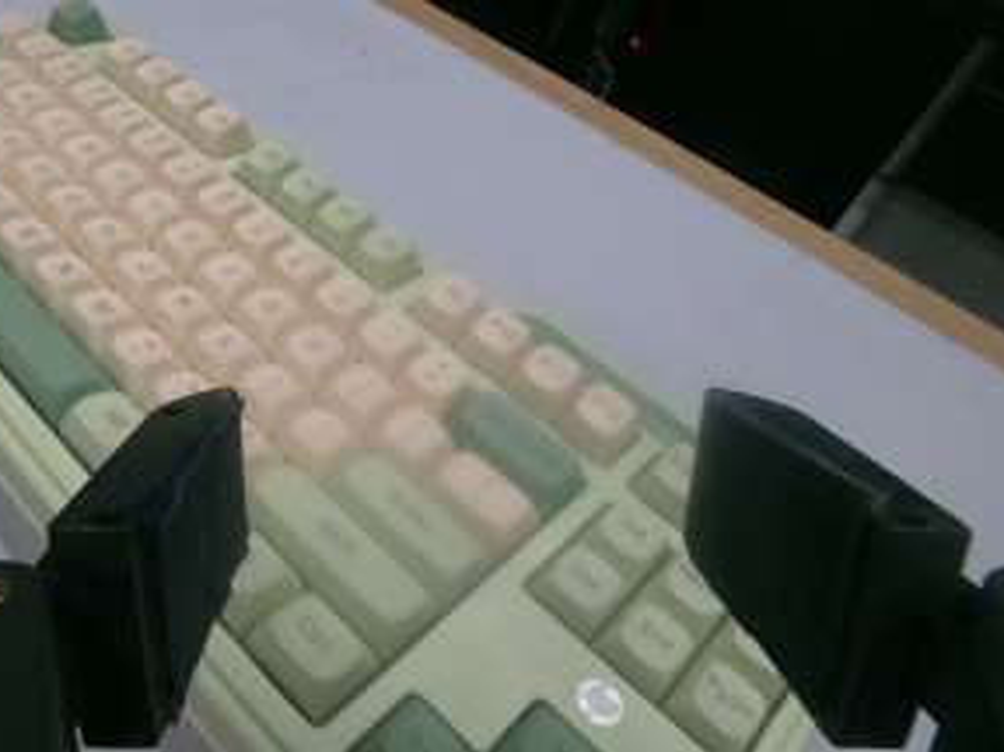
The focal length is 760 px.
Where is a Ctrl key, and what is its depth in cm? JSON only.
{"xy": [320, 662], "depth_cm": 14.8}
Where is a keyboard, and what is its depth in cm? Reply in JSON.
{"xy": [484, 673], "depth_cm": 16.0}
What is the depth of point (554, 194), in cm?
37.6
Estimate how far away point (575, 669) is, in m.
0.165
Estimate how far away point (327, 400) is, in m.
0.201
